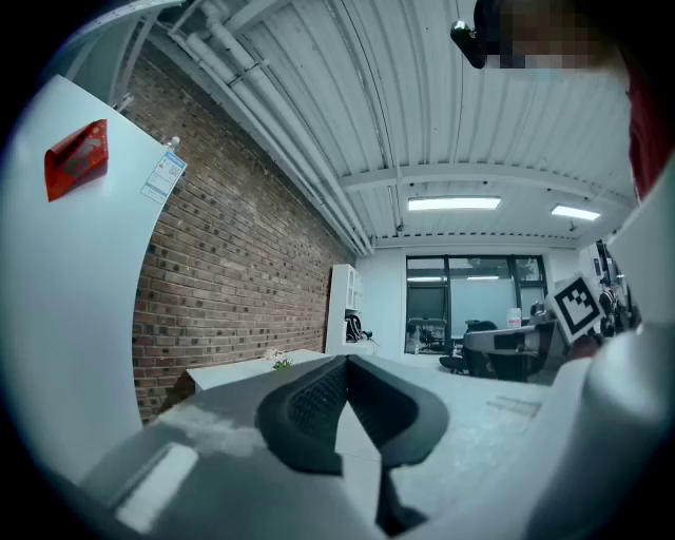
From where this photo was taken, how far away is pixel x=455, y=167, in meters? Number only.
1.32
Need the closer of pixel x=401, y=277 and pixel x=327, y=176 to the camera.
pixel x=327, y=176
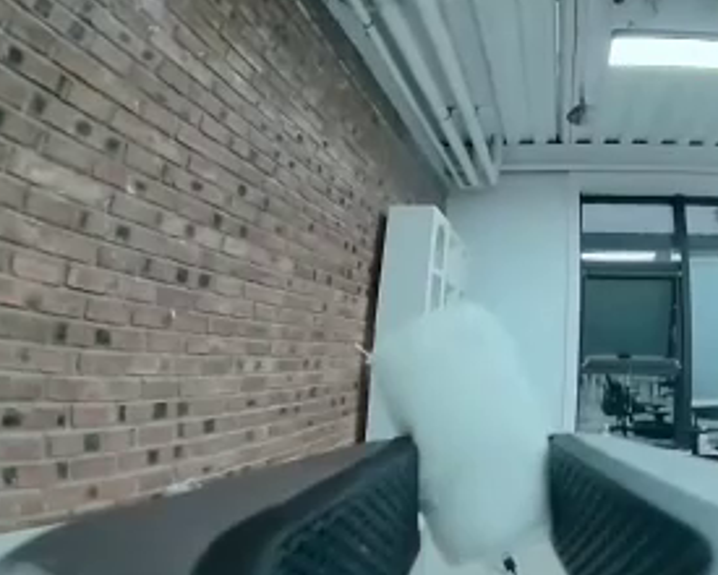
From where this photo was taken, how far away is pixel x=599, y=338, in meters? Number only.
2.69
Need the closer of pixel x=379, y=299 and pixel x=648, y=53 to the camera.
pixel x=648, y=53
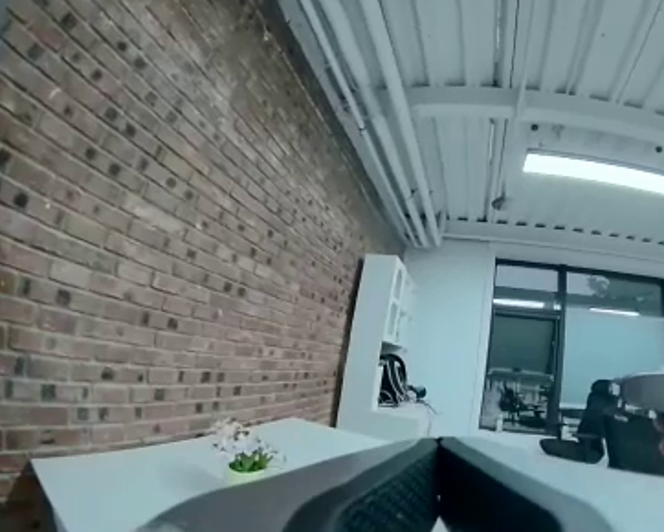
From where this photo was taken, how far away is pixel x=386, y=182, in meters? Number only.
2.17
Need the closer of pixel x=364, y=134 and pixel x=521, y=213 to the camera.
pixel x=364, y=134
